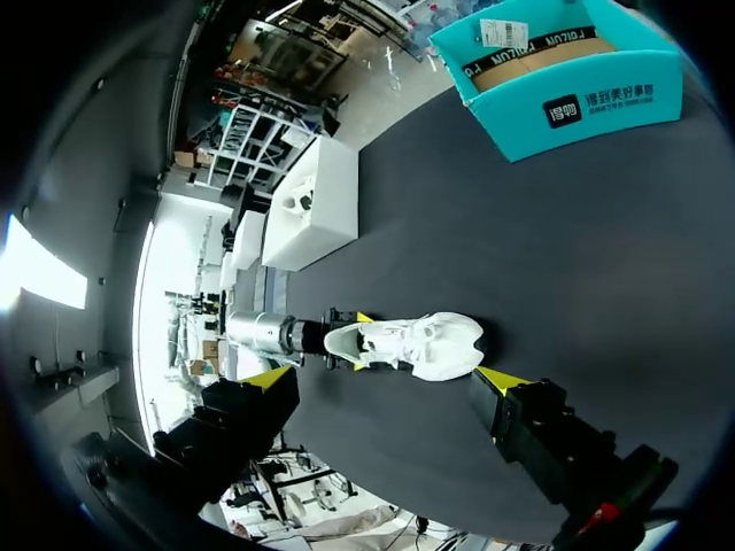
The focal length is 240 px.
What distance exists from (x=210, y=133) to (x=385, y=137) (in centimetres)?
356.3

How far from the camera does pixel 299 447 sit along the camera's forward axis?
5.081 ft

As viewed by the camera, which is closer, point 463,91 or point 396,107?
point 463,91

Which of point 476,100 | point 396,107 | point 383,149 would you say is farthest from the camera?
point 396,107

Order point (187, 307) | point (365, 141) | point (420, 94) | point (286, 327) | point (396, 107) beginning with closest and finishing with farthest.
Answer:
point (286, 327) → point (187, 307) → point (420, 94) → point (396, 107) → point (365, 141)

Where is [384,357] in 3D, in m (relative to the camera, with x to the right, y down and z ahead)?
(-0.001, 0.121, 0.375)

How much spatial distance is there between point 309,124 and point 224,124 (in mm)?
1279

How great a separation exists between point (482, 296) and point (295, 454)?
2.122 meters

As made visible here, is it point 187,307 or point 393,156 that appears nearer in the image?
point 393,156

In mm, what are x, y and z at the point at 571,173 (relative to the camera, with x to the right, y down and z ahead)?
(280, -163, 254)

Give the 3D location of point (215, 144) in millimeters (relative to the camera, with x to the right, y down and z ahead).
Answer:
(-2628, -2148, 2584)

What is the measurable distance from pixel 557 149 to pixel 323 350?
1.914 feet

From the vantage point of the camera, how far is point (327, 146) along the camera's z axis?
582mm

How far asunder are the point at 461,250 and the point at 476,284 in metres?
0.064

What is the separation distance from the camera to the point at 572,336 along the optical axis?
0.795ft

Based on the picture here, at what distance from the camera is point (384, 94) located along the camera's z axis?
2061 millimetres

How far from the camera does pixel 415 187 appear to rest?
48.6 centimetres

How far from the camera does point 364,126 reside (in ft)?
7.273

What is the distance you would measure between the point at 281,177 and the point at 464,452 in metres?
4.730

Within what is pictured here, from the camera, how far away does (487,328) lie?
0.338m

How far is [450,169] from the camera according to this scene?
42.3 cm

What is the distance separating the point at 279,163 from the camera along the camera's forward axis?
12.297 feet

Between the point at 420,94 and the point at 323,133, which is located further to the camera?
the point at 323,133
